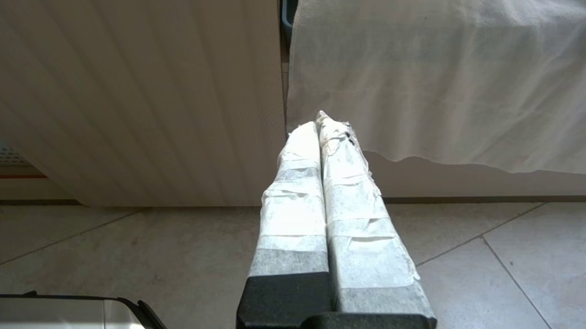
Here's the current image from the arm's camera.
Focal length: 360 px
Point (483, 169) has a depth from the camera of 56.7 cm.
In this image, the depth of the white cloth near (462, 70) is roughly 37.4 cm.
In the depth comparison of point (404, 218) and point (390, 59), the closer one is point (390, 59).
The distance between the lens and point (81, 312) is 40.5 cm.
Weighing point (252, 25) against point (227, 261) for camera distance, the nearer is point (252, 25).
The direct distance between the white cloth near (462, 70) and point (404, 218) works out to 37.9 cm.
